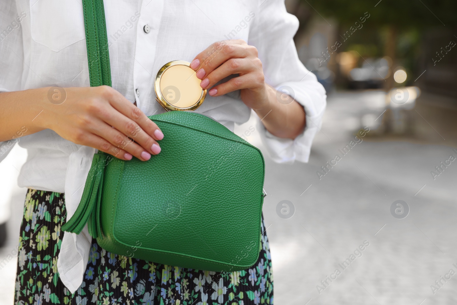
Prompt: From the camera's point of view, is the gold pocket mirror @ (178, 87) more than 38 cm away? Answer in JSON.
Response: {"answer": true}

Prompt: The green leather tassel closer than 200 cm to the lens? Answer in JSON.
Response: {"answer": true}

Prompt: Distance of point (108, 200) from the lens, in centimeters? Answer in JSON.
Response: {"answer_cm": 69.9}

